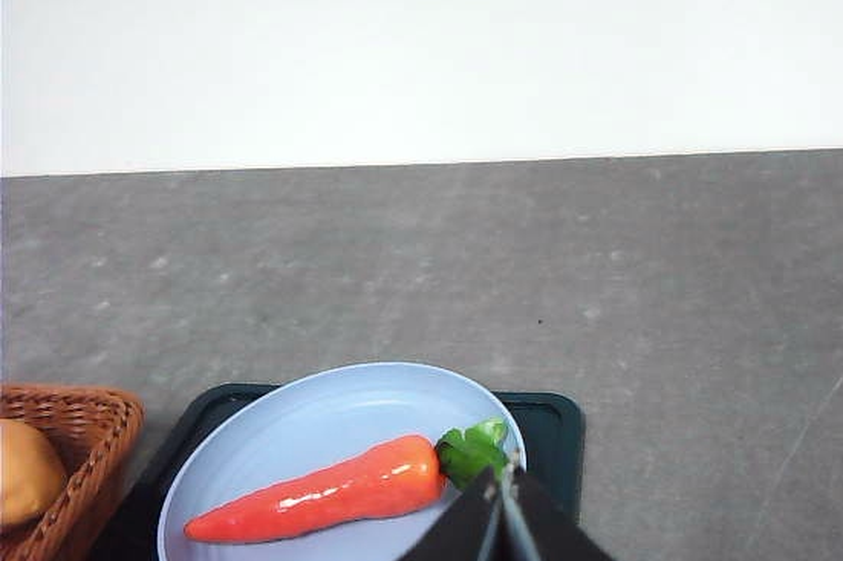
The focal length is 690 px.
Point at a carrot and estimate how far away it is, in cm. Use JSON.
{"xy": [400, 476], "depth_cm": 36.3}
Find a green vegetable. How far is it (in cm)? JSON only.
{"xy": [470, 451], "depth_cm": 37.1}
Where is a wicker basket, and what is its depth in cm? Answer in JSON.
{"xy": [89, 422], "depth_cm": 40.3}
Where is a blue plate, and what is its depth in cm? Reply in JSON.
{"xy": [314, 422], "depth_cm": 44.2}
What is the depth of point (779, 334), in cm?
48.8
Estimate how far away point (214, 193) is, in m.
0.757
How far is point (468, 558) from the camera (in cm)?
9.2
